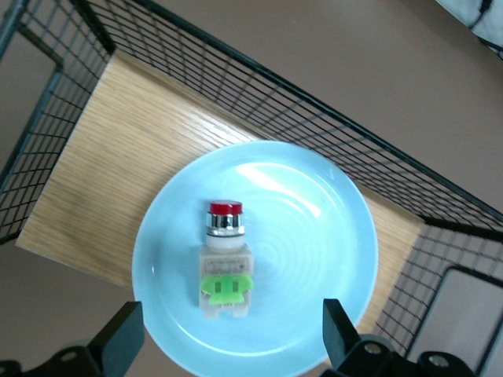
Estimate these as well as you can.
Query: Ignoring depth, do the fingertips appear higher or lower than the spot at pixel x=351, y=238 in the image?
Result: lower
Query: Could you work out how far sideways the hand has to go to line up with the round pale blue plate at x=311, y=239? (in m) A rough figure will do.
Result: right 0.06 m
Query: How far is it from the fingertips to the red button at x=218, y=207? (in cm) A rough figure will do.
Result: 7 cm
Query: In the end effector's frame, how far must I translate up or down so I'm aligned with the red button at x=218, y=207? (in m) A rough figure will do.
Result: up 0.05 m
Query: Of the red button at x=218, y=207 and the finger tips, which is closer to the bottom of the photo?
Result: the finger tips
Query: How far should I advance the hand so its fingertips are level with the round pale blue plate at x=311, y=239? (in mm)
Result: 88 mm
